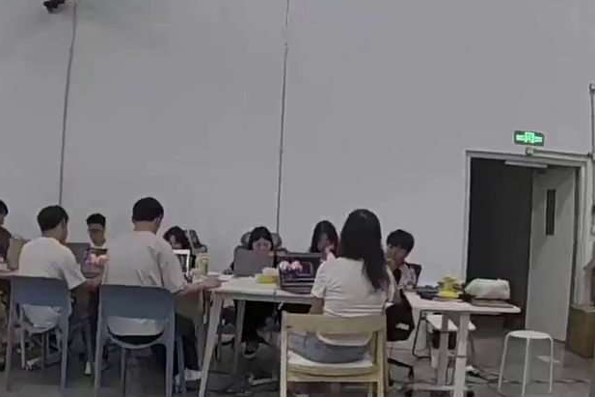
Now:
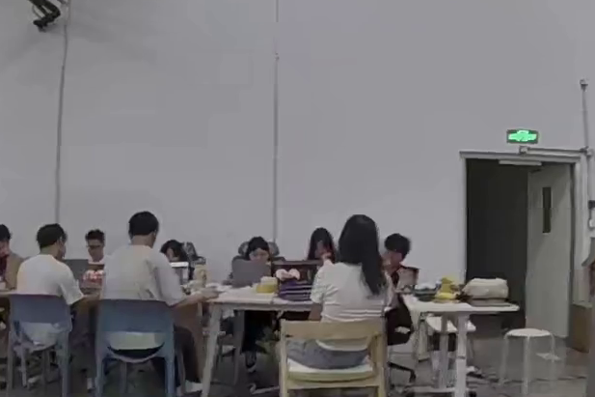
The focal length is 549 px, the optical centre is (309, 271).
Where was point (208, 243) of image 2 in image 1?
[210, 232]
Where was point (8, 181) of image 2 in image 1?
[11, 161]
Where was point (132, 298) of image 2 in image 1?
[134, 285]
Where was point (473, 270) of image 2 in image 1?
[476, 270]
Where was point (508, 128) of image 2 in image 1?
[515, 130]
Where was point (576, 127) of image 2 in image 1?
[583, 131]
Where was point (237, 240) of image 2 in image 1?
[240, 229]
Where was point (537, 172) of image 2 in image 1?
[542, 174]
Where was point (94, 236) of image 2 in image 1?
[96, 220]
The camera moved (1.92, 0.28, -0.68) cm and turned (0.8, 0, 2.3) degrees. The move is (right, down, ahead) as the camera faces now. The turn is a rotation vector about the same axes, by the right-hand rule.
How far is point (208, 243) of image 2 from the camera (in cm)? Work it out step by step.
Match in image 1: (210, 232)
Lens distortion: small
Without the rotation = (210, 232) rotated by (-0.8, 0, -2.3) degrees = (209, 244)
Disparity in x = 209 − 208 = 1 px, too small to triangulate
Depth ≈ 584.9 cm
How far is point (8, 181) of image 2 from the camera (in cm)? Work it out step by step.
Match in image 1: (11, 161)
Lens distortion: too large to triangulate
Depth ≈ 582.1 cm
